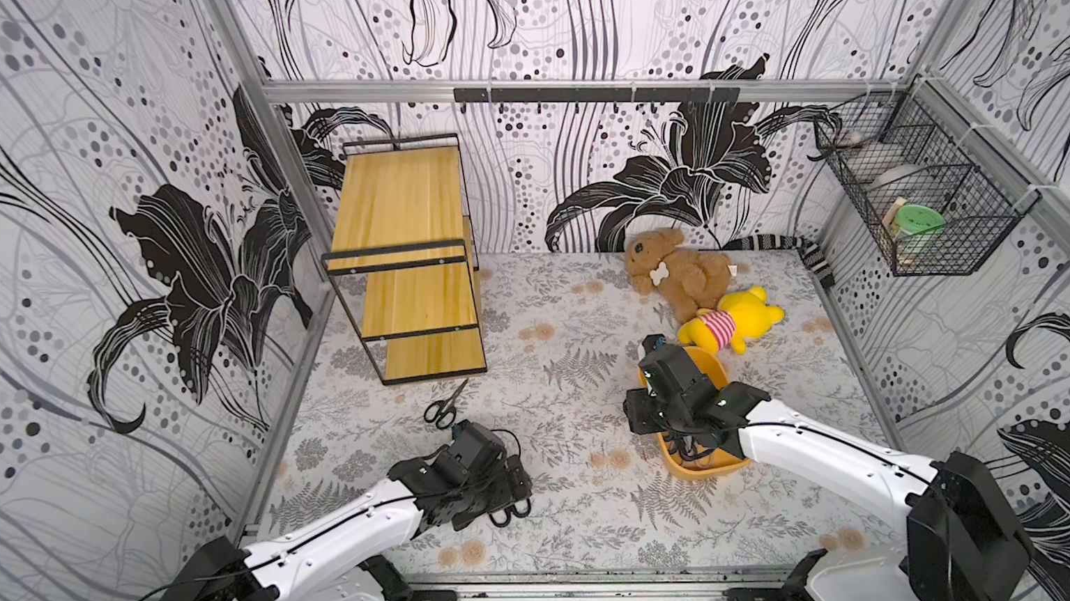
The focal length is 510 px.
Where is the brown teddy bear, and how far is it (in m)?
(691, 283), 1.034 m
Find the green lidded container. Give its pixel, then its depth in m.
(914, 219), 0.809 m
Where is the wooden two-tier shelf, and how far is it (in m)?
(408, 284), 0.949 m
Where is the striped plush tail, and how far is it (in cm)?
(814, 258), 123.3 cm
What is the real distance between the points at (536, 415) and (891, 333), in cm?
73.1
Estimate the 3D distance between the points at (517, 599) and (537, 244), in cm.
76.5
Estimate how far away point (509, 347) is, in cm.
106.7
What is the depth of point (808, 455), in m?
0.509
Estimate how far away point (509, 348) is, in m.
1.066
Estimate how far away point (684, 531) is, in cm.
83.4
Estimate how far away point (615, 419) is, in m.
0.966
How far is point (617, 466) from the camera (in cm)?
90.0
